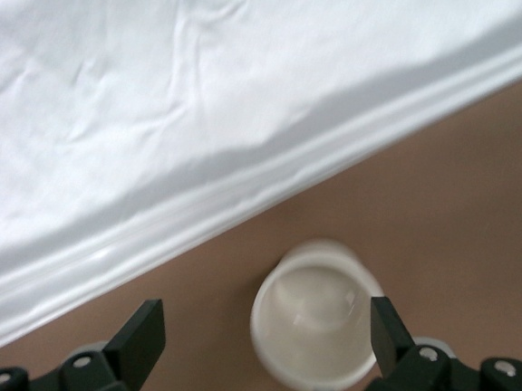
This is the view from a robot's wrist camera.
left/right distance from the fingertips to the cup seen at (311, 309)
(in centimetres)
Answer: About 3.0 centimetres right.
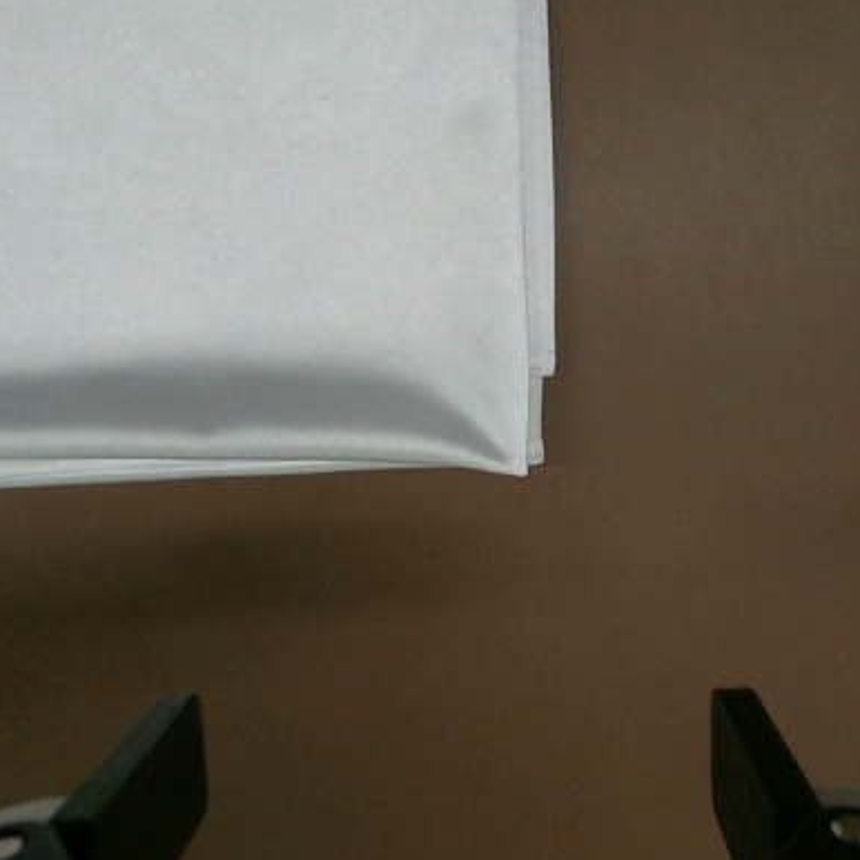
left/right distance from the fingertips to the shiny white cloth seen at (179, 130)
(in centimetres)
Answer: About 12.4 centimetres left.
